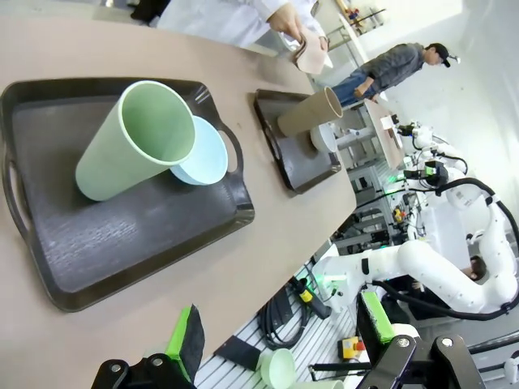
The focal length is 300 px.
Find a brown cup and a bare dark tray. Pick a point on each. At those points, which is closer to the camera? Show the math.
Brown cup: pixel (321, 109), depth ≈ 68.1 cm
Bare dark tray: pixel (92, 249), depth ≈ 31.9 cm
Depths: 31.9 < 68.1
Closer to the camera: bare dark tray
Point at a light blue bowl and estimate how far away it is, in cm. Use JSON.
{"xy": [204, 168], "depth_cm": 43.4}
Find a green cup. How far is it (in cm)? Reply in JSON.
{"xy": [144, 137], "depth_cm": 32.1}
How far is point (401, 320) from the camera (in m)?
2.15
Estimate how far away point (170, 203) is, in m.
0.43
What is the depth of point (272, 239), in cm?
62.0
